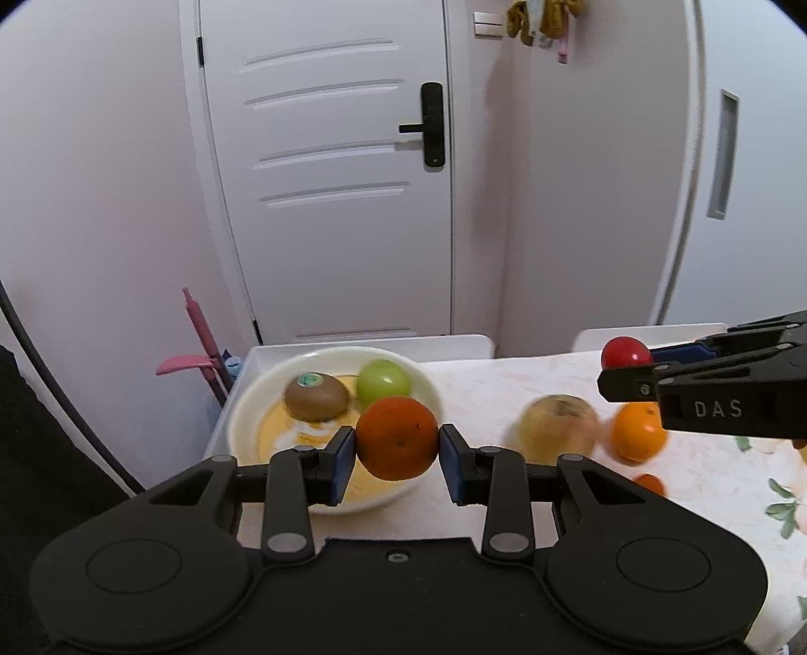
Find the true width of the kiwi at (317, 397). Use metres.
0.064 metres
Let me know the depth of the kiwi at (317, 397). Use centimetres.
33.9 centimetres
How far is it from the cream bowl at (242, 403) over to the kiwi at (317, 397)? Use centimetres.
7.5 centimetres
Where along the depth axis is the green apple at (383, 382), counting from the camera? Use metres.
0.335 metres
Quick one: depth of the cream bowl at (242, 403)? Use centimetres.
33.6 centimetres
